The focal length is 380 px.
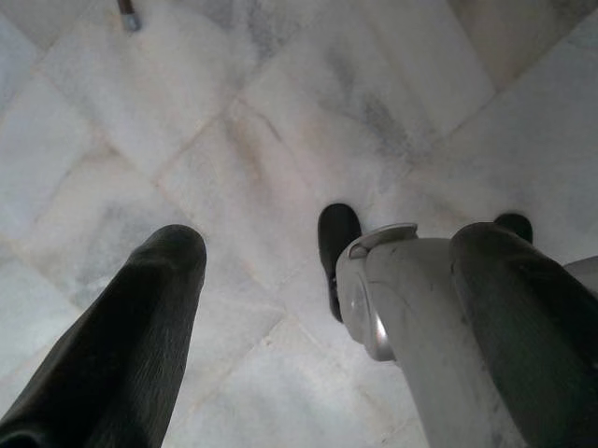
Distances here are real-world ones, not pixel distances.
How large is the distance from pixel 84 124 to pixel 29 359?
1.309 ft

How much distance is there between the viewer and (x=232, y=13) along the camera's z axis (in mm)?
575

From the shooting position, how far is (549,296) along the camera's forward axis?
0.225ft

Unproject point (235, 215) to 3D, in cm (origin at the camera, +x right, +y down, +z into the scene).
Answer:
(-10.6, -1.3, 60.4)

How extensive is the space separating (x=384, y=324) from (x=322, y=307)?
42.3 centimetres

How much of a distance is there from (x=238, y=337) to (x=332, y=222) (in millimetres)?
242

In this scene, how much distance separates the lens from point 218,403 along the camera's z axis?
2.055 feet

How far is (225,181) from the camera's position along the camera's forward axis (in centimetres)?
59.9

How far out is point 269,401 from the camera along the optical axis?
625 mm

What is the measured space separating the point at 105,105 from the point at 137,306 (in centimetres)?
62.7

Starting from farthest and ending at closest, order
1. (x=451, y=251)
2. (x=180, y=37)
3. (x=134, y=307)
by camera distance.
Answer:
(x=180, y=37), (x=451, y=251), (x=134, y=307)

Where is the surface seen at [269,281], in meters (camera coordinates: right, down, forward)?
(-0.054, 0.093, 0.611)

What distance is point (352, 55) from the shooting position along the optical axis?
0.579 metres

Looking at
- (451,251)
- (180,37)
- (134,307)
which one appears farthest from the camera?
(180,37)

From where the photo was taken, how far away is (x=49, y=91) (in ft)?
1.936

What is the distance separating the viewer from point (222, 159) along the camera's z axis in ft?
1.955

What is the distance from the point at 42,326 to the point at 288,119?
0.526 meters

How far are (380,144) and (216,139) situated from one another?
25.6cm

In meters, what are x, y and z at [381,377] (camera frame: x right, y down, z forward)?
(0.128, 0.252, 0.620)

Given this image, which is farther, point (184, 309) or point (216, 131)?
point (216, 131)

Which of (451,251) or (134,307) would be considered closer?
(134,307)

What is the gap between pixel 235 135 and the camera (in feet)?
1.944

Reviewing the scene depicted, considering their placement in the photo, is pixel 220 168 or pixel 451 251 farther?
pixel 220 168
